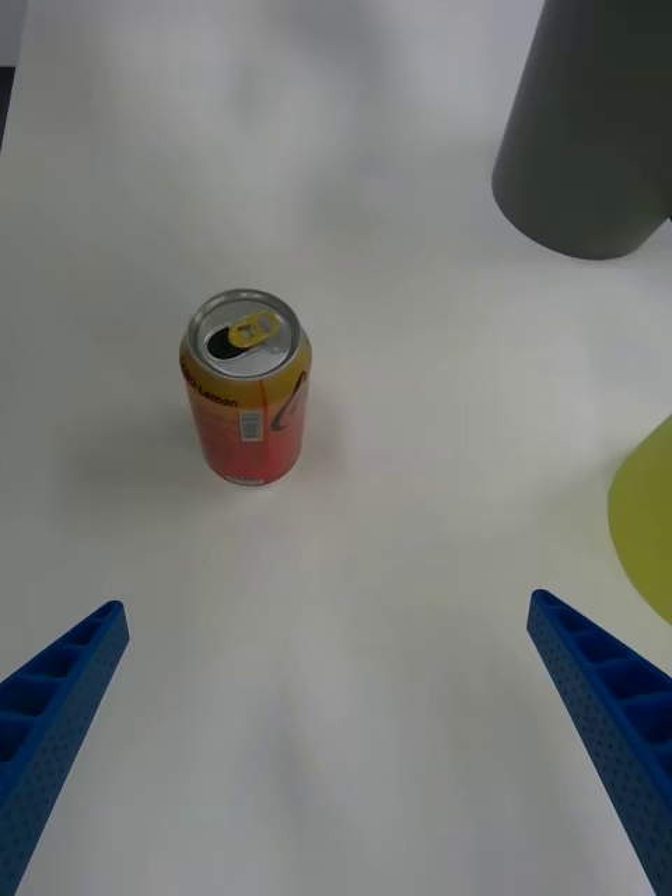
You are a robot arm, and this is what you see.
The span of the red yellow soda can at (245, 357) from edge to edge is 61 millimetres.
